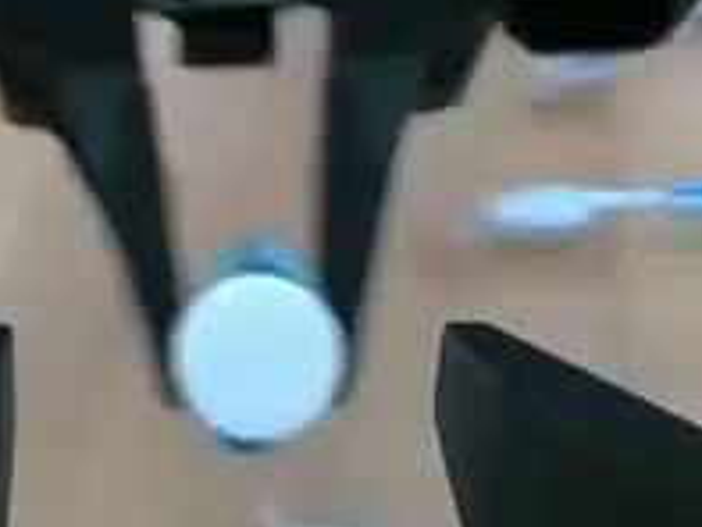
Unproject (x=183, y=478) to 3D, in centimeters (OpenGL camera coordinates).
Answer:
(-4.7, -6.0, -32.3)

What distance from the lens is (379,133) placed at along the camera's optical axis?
7.76 inches

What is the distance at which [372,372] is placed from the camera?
0.35m

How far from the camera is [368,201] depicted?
19.5cm

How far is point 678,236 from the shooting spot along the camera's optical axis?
392 millimetres

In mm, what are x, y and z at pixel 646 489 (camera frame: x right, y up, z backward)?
(18, -14, -78)

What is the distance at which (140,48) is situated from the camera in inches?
7.61

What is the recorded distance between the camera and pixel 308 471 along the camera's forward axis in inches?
12.95

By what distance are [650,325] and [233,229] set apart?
12.8cm

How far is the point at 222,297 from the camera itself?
156 mm

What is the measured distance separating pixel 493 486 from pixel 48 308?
27.0 cm

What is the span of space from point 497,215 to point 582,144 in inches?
2.00

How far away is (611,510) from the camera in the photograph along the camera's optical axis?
0.269ft

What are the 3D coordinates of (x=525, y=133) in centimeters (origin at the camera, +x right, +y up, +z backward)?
(5.7, 4.5, -41.1)

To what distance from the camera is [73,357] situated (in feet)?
1.11

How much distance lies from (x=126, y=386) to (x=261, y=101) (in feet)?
0.40
